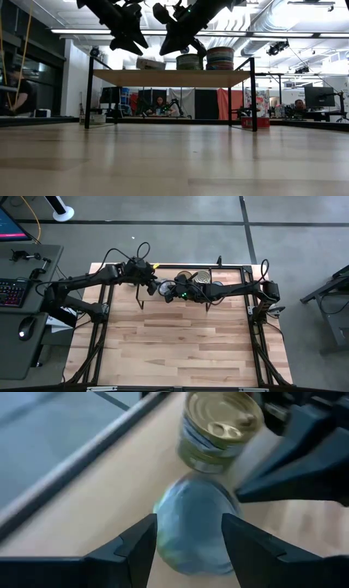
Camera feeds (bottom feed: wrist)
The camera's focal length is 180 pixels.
Is the gold-topped tin @ column 221, row 430 rightward of where the gripper currently is?
Options: Yes | No
Yes

how far ahead along the gripper direction is the gold-topped tin @ column 221, row 430
Options: 3.8 inches | 0.5 inches | 1.9 inches | 1.0 inches
3.8 inches

Looking at this wrist-camera photo, should the end effector go up or down to be pointed right at the gold-topped tin @ column 221, row 430?
Options: down | up
up

